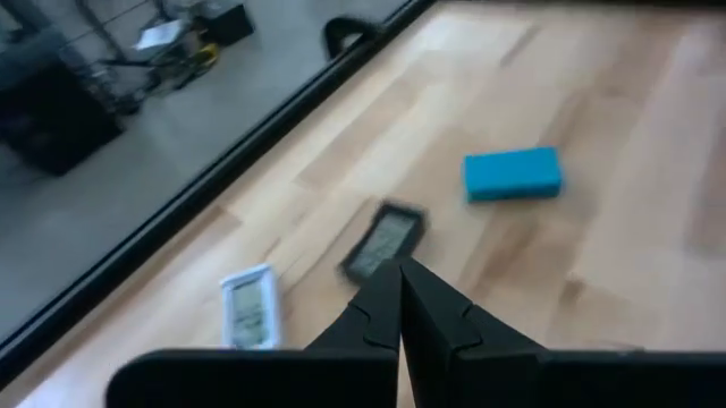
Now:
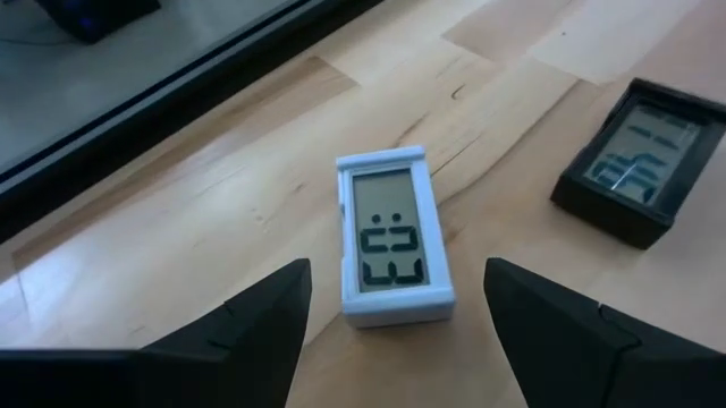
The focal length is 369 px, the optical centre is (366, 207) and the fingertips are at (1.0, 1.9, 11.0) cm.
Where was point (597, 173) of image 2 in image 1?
[358, 264]
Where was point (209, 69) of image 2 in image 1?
[153, 227]
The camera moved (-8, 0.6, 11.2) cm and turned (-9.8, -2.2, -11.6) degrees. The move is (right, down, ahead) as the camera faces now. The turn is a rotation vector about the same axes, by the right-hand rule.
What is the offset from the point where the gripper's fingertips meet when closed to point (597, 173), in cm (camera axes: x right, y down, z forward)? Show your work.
In image 1: (358, 264)
Lens distortion: small
Corrected for the turn = (358, 264) rotated by (9.8, 2.2, 11.6) degrees = (367, 200)
Disparity in x = 367 - 597 = -230 px
Pixels from centre = 367 - 366 = 1 px
Depth = (focal length * move right - pixels from centre * move ahead) / disparity = (369 * (-8) - 1 * 11.2) / (-230) = (-2952 - 11.2) / (-230) = -2963.2 / (-230) = 12.9 cm
Right of the camera = (x - centre x) * depth / focal length = (597 - 366) * 12.9 / 369 = 8.1 cm
Down from the camera = (y - centre y) * depth / focal length = (173 - 207) * 12.9 / 369 = -1.2 cm
Offset = (right, down, depth) - fingertips = (8.1, -1.2, 12.9) - (1.0, 1.9, 11.0) = (7.1, -3.1, 1.9) cm
Would closing now pinch that exact spot? no
